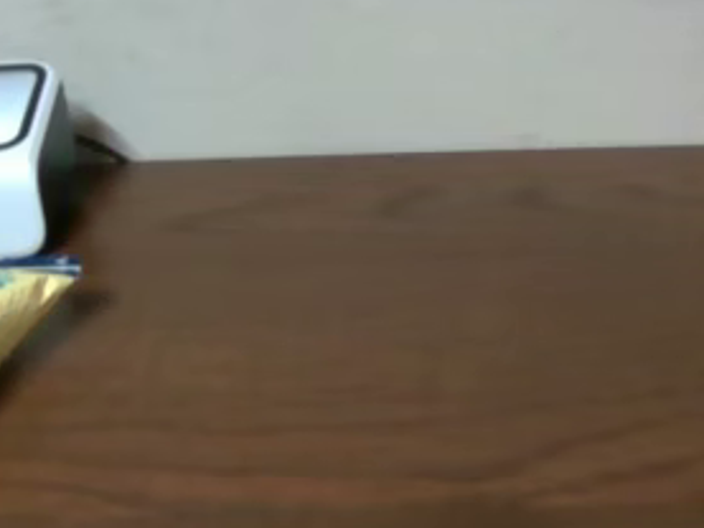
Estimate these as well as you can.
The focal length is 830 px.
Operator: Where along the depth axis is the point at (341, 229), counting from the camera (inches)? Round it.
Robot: 20 in
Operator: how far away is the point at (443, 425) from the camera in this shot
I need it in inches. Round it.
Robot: 14 in
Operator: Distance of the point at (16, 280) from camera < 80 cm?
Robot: yes
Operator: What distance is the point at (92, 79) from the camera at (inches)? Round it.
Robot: 24 in
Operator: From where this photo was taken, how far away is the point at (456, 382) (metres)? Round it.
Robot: 0.38 m
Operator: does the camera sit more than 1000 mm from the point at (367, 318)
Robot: no
